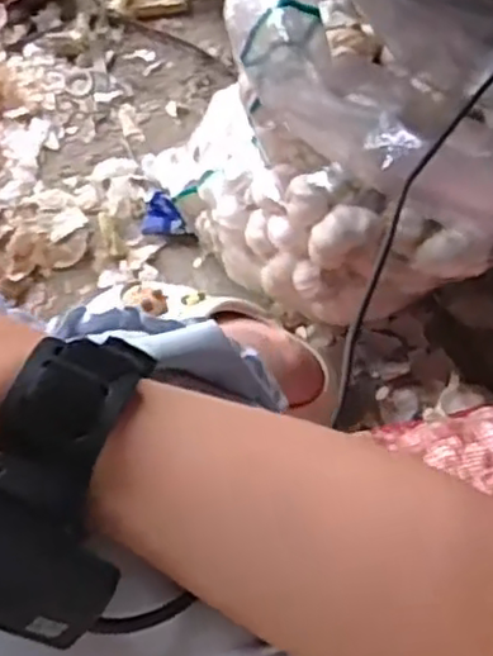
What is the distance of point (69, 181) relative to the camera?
2.824ft

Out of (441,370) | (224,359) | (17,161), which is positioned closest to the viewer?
(224,359)

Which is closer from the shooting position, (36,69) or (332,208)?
(332,208)

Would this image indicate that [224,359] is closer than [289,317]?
Yes

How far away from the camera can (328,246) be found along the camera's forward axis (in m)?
0.619

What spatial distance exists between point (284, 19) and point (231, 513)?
13.25 inches

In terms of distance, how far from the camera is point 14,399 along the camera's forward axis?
10.47 inches

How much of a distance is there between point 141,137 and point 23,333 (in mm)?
635

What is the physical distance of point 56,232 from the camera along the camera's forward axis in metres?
0.820

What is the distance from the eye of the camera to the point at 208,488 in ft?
0.885

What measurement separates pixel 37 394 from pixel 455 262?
42.4 cm

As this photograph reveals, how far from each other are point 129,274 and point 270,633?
573 mm

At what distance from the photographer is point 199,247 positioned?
2.688 feet

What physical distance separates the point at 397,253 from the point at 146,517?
17.42 inches

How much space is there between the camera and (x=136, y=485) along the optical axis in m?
0.270

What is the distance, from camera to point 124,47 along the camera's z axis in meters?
0.902

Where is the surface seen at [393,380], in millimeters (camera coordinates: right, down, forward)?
(143, 51, 782)

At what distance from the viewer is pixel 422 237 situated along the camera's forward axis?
2.084 ft

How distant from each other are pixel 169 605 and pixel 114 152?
0.660 meters

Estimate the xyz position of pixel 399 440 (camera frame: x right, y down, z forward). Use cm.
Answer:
(12.2, 8.8, 64.2)

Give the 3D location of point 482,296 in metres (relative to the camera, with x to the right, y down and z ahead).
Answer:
(0.232, -0.031, 0.780)

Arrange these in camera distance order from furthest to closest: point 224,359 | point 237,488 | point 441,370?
point 441,370 → point 224,359 → point 237,488
